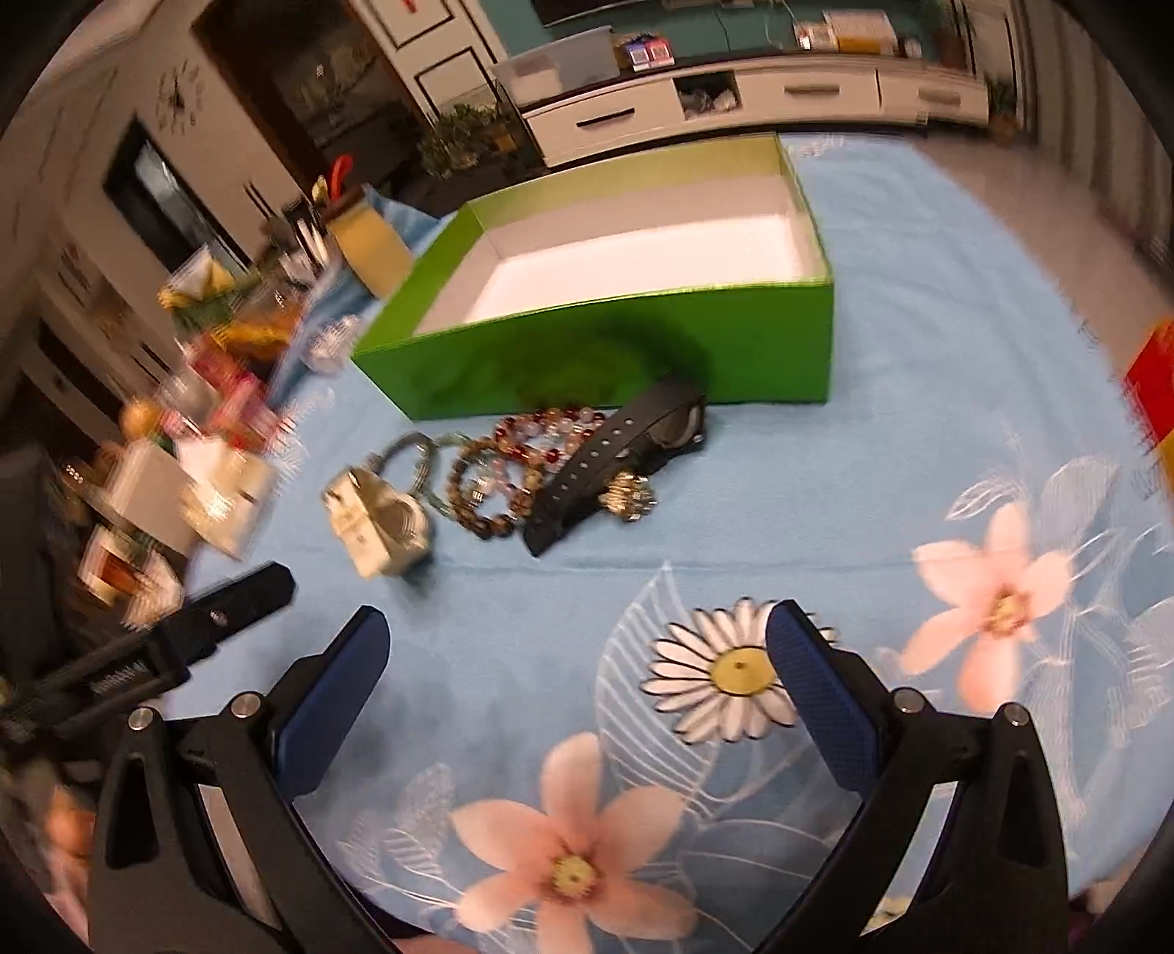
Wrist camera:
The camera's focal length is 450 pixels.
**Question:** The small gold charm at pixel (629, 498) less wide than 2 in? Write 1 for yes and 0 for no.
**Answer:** 1

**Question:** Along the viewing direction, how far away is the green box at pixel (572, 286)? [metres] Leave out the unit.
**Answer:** 0.330

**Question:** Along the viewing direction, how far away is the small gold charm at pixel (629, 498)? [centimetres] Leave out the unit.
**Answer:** 20.3

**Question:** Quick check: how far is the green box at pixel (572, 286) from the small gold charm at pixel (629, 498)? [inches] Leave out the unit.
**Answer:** 8.1

